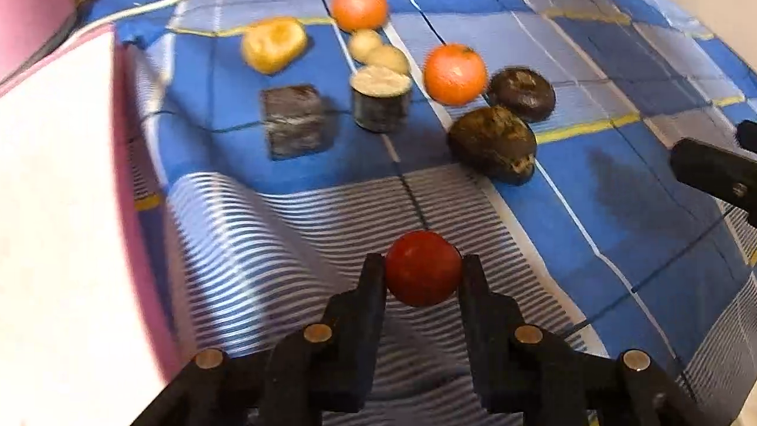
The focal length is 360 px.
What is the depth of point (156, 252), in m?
0.124
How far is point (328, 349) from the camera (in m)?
0.070
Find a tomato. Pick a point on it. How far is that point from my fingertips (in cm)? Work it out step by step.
Where the fingertips would meet: at (420, 264), depth ≈ 13.1 cm
Tomato: at (421, 264), depth ≈ 10.7 cm
Forward = object depth - fingertip depth = 10.7 - 13.1 = -2.4 cm
Right of the fingertips ≈ 0.1 cm
Down from the fingertips ≈ -0.6 cm
Distance = sqrt(forward^2 + right^2 + down^2) = sqrt((-2.4)^2 + 0.1^2 + (-0.6)^2) = 2.5 cm
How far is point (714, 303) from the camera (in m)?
0.149
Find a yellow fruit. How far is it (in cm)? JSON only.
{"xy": [271, 42], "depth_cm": 19.5}
